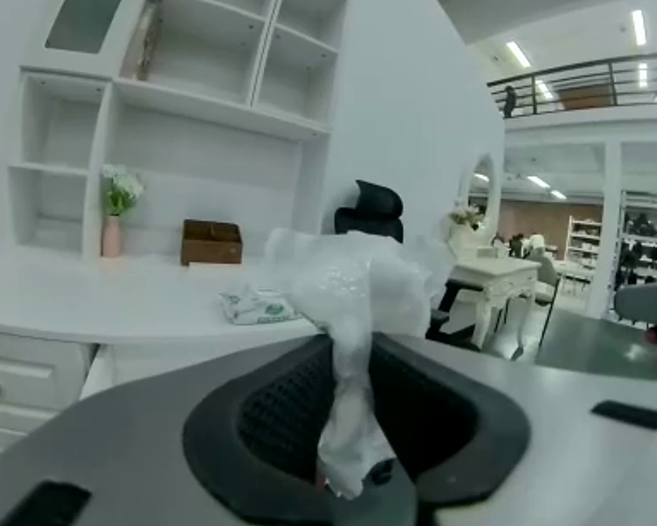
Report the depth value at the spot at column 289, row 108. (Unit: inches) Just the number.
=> 36.6
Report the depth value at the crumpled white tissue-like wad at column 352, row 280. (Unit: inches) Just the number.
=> 4.3
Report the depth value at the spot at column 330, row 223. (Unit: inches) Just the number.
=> 45.0
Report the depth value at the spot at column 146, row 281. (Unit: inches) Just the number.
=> 23.2
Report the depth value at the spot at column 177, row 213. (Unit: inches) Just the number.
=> 33.2
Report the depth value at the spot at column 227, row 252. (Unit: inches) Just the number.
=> 32.2
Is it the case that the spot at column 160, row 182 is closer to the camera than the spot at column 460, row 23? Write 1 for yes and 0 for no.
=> 1
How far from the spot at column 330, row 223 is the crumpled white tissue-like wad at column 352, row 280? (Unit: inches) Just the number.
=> 41.3
